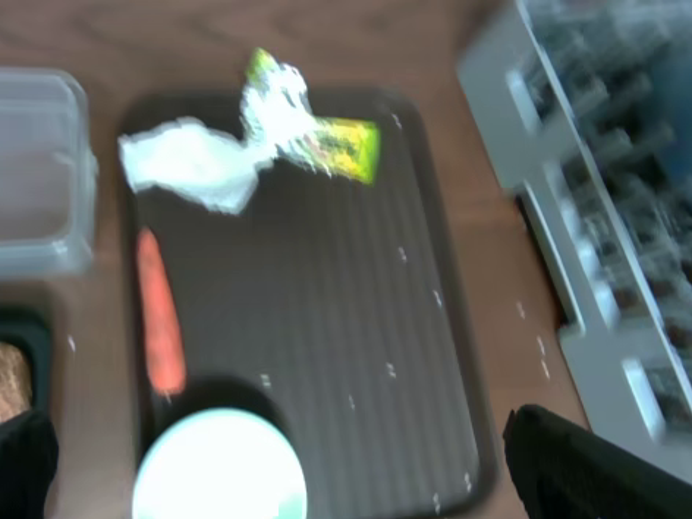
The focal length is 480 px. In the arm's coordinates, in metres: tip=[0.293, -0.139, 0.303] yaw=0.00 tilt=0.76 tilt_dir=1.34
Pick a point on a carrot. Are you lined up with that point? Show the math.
Carrot: at (163, 329)
Where the gripper would land if lowered straight down: (200, 407)
Error right in the picture ~ -0.033 m
Error up in the picture ~ 0.059 m
Picture right, in the arm's axes = (cos(yaw), sin(yaw)) = (cos(0.00), sin(0.00)) = (1.000, 0.000)
Picture up, in the arm's axes = (-sin(yaw), cos(yaw)) = (0.000, 1.000)
Move = error right * picture right + error up * picture up = -0.033 * (1.000, 0.000) + 0.059 * (0.000, 1.000) = (-0.033, 0.059) m
Goal = tip + move = (0.293, -0.139) + (-0.033, 0.059) = (0.260, -0.080) m
Length of the move = sqrt((-0.033)**2 + 0.059**2) = 0.068 m
Lined up (within 0.02 m)? 0.068 >= 0.02, so no
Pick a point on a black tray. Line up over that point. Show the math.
Black tray: at (323, 313)
Where the gripper would land if lowered straight down: (200, 407)
Error right in the picture ~ 0.104 m
Error up in the picture ~ 0.081 m
Picture right, in the arm's axes = (cos(yaw), sin(yaw)) = (cos(0.00), sin(0.00)) = (1.000, 0.000)
Picture up, in the arm's axes = (-sin(yaw), cos(yaw)) = (0.000, 1.000)
Move = error right * picture right + error up * picture up = 0.104 * (1.000, 0.000) + 0.081 * (0.000, 1.000) = (0.104, 0.081) m
Goal = tip + move = (0.293, -0.139) + (0.104, 0.081) = (0.397, -0.058) m
Length of the move = sqrt(0.104**2 + 0.081**2) = 0.132 m
Lined up before the move (within 0.02 m)? 0.132 >= 0.02, so no
